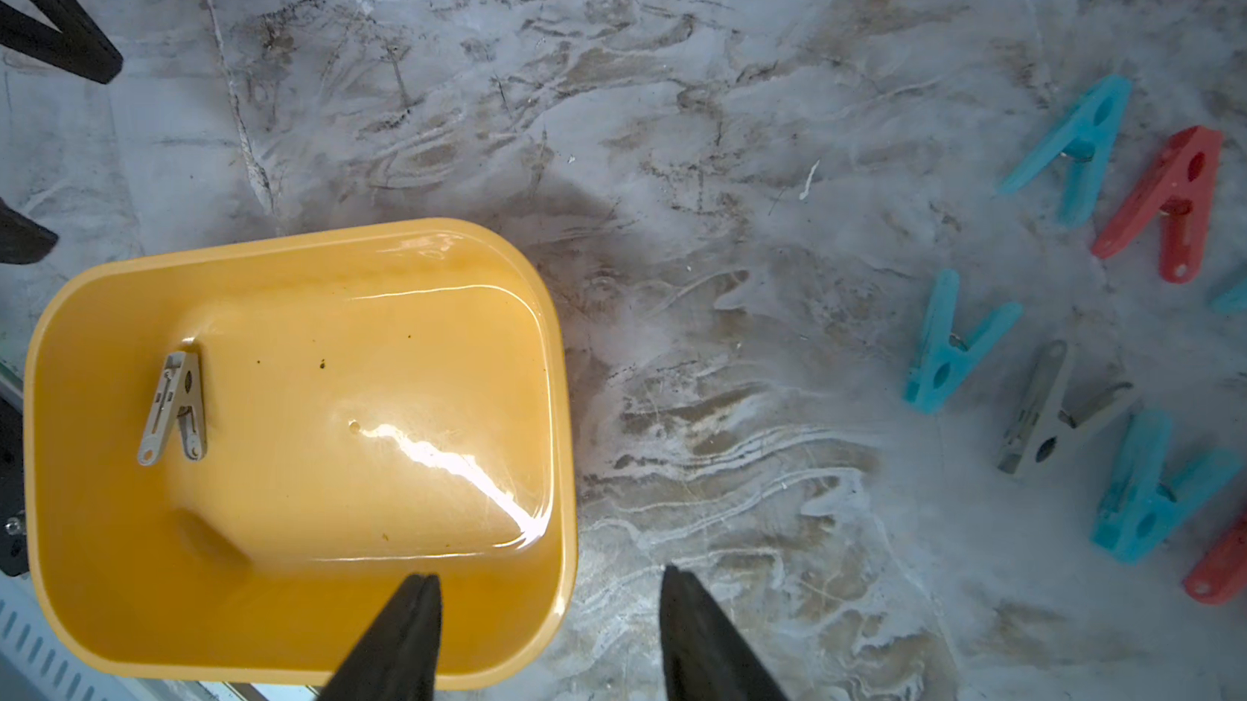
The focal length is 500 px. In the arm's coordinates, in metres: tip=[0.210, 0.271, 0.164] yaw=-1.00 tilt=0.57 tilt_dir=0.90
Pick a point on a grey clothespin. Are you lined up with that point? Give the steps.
Grey clothespin: pixel (1047, 432)
Spot straight below the gripper: (618, 452)
Offset right in the picture ≈ 0.170 m
Offset up in the picture ≈ 0.015 m
Picture right, in the arm's axes = (cos(yaw), sin(yaw)) = (cos(-1.00), sin(-1.00)) = (0.540, -0.841)
Picture up, in the arm's axes = (-sin(yaw), cos(yaw)) = (0.841, 0.540)
Move = offset right × picture right + offset up × picture up = 0.170 × (0.540, -0.841) + 0.015 × (0.841, 0.540) = (0.104, -0.135) m
Target = tip + move = (0.210, 0.271) + (0.104, -0.135) = (0.314, 0.136) m
Length of the move = √(0.104² + (-0.135)²) = 0.170 m
Lined up (within 0.02 m)? 0.170 ≥ 0.02, so no
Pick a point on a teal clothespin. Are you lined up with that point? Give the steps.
Teal clothespin: pixel (1086, 135)
Spot straight below the gripper: (618, 452)
Offset right in the picture ≈ 0.186 m
Offset up in the picture ≈ 0.125 m
Picture right, in the arm's axes = (cos(yaw), sin(yaw)) = (cos(-1.00), sin(-1.00)) = (0.540, -0.841)
Picture up, in the arm's axes = (-sin(yaw), cos(yaw)) = (0.841, 0.540)
Move = offset right × picture right + offset up × picture up = 0.186 × (0.540, -0.841) + 0.125 × (0.841, 0.540) = (0.206, -0.089) m
Target = tip + move = (0.210, 0.271) + (0.206, -0.089) = (0.416, 0.182) m
Length of the move = √(0.206² + (-0.089)²) = 0.224 m
Lined up (within 0.02 m)? 0.224 ≥ 0.02, so no
